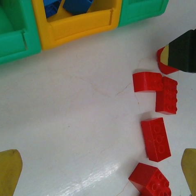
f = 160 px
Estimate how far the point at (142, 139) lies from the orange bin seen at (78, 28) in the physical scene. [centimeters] Around 19.6 cm.
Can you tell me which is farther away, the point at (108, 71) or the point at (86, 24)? The point at (108, 71).
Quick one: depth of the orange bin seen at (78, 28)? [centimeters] Around 19.7 cm.
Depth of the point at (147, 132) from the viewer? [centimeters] Around 25.8 cm.
